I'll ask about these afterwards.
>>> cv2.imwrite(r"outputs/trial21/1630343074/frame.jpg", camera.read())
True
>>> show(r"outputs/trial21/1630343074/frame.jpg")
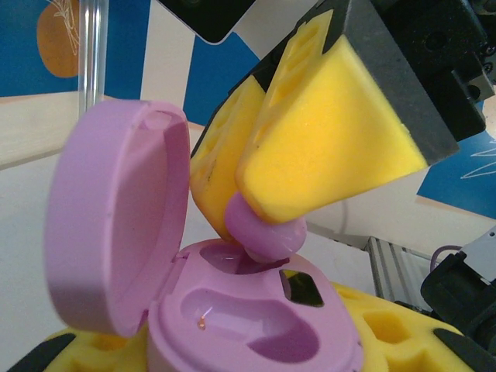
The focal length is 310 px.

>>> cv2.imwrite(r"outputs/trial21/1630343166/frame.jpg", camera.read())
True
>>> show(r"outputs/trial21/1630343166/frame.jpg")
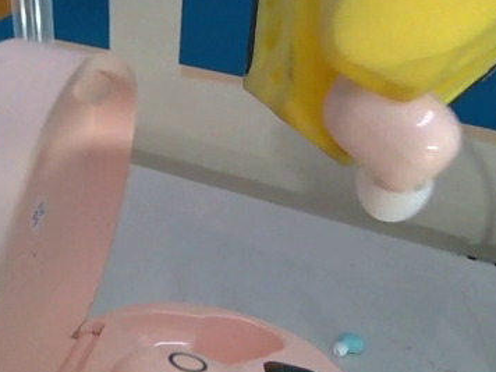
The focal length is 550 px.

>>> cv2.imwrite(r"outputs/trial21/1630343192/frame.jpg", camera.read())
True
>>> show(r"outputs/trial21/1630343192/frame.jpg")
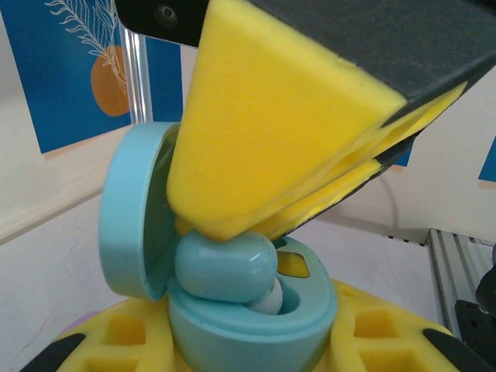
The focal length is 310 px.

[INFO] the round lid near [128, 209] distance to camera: 6 cm
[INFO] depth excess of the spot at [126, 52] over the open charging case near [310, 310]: 67 cm
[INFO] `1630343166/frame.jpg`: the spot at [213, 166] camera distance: 80 cm
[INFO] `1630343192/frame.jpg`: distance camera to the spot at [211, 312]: 6 cm
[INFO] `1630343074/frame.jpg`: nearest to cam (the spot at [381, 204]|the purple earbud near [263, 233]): the purple earbud near [263, 233]
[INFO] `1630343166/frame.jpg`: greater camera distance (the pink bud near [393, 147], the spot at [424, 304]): the spot at [424, 304]
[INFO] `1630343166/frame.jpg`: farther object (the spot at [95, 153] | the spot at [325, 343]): the spot at [325, 343]
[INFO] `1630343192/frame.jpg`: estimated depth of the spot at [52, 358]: 6 cm
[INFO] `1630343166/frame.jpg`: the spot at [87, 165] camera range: 8 cm
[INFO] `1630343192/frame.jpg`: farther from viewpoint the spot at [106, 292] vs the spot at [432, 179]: the spot at [432, 179]
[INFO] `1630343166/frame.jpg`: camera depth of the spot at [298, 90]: 9 cm
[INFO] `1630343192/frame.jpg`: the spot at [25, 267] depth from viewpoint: 49 cm
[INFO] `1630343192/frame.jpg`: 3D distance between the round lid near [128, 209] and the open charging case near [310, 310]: 4 cm
